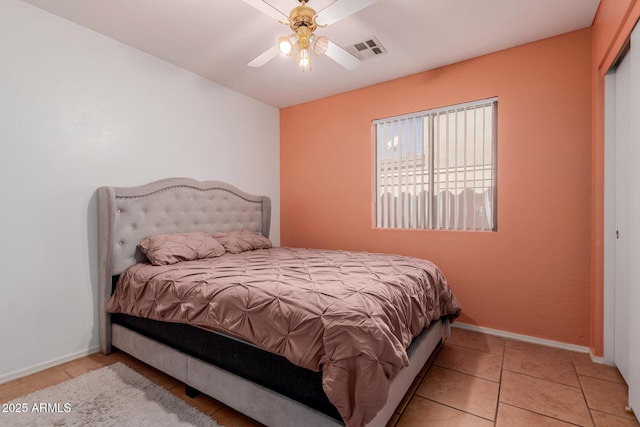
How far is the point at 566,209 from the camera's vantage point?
2449mm

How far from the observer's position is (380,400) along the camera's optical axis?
3.84 feet

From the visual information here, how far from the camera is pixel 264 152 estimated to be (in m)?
4.03

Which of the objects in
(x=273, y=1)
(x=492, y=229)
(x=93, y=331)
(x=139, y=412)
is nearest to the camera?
(x=139, y=412)

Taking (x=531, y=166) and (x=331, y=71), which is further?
(x=331, y=71)

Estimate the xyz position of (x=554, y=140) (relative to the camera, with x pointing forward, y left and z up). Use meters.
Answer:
(2.49, -1.97, 0.61)

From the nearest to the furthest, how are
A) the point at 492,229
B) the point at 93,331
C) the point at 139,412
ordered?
the point at 139,412 < the point at 93,331 < the point at 492,229

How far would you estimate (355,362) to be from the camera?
3.92ft

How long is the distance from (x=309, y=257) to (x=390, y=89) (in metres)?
2.09

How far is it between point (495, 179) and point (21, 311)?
12.9 ft

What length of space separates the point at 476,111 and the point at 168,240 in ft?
10.2

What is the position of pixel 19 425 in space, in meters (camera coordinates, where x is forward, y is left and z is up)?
(1.57, 1.59, -1.12)

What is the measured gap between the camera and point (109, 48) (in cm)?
251

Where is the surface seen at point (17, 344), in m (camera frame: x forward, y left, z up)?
(2.05, 2.09, -0.91)

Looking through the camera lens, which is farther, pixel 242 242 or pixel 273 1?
pixel 242 242

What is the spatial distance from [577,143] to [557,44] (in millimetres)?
848

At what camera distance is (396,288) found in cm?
171

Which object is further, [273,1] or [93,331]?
[93,331]

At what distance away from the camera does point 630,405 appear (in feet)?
5.39

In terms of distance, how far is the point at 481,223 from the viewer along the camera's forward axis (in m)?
2.91

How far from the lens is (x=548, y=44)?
8.21ft

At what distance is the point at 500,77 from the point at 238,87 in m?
2.75

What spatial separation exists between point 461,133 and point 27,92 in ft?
11.8
